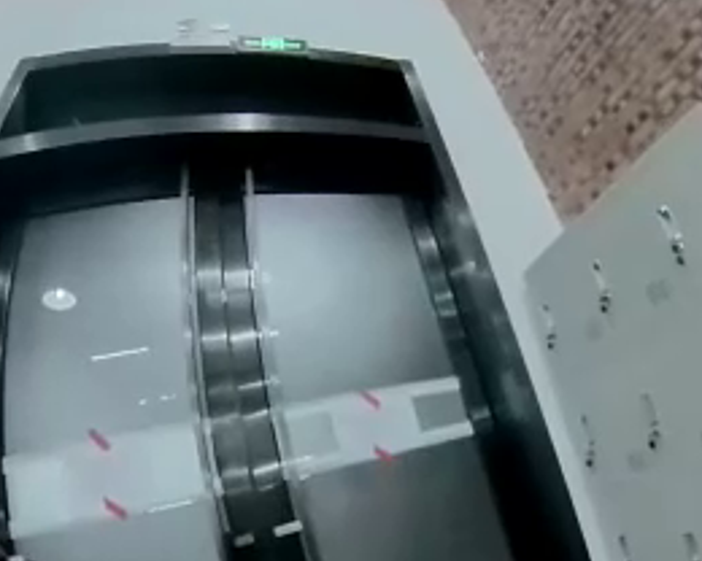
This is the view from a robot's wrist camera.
> I want to know how far pixel <265, 408> is from pixel <571, 370>. Report lengths in m.
1.07 meters
> Find the distance between pixel <571, 370> and the camera. Report lengths in m.
1.26 meters
> Out of pixel <222, 346> and pixel <187, 500>, which one is the farther away?
pixel <222, 346>
> Order pixel <479, 227> and pixel <230, 427> by distance to the camera: which is closest?
pixel <230, 427>
> please estimate depth for pixel <265, 408>
Report lengths in m.
1.36 meters
> Is pixel <444, 424> less than 3 meters out from the lens?
yes
